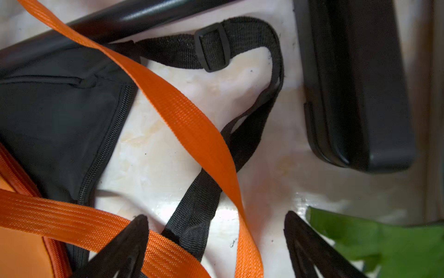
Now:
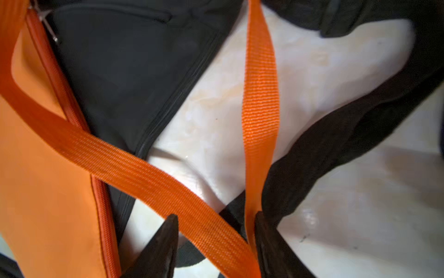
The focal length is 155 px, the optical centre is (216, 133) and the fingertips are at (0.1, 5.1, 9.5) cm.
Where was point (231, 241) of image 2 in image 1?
[170, 253]
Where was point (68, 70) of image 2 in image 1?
[6, 139]
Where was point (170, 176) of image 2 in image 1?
[105, 213]
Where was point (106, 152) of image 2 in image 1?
[43, 208]
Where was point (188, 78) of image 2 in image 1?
[114, 124]
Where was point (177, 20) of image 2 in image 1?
[87, 82]
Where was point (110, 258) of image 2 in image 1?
out of view
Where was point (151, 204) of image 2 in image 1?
[84, 244]
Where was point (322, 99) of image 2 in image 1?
[221, 121]
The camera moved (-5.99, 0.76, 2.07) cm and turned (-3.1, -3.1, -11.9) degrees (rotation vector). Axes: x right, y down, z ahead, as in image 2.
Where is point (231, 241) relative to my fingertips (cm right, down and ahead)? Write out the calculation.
In image 1: (170, 253)
Lens distortion: small
Corrected for the turn = (170, 253) rotated by (3.1, 3.1, 11.9) degrees = (159, 228)
Shift in x = 159 - 231 = -72 px
Pixels from centre = 159 - 216 = -57 px
Depth = (focal length * move right - pixels from centre * move ahead) / shift = (155 * (-5.99) - (-57) * 2.07) / (-72) = (-928.45 - (-117.99)) / (-72) = -810.46 / (-72) = 11.3 cm
Right of the camera ≈ 1.1 cm
Down from the camera ≈ 7.3 cm
Offset = (right, down, depth) - fingertips = (1.1, 7.3, 11.3) - (0.1, 5.1, 9.5) = (1.0, 2.2, 1.8) cm
If I closed now, would that point be between the fingertips? no
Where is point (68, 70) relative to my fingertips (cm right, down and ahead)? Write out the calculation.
In image 1: (6, 139)
Lens distortion: small
Corrected for the turn = (6, 139) rotated by (3.1, 3.1, 11.9) degrees = (31, 91)
Shift in x = 31 - 68 = -37 px
Pixels from centre = 31 - 216 = -185 px
Depth = (focal length * move right - pixels from centre * move ahead) / shift = (155 * (-5.99) - (-185) * 2.07) / (-37) = (-928.45 - (-382.95)) / (-37) = -545.5 / (-37) = 14.7 cm
Right of the camera ≈ -14.0 cm
Down from the camera ≈ -5.6 cm
Offset = (right, down, depth) - fingertips = (-14.0, -5.6, 14.7) - (0.1, 5.1, 9.5) = (-14.1, -10.7, 5.2) cm
If I closed now, would that point be between the fingertips? no
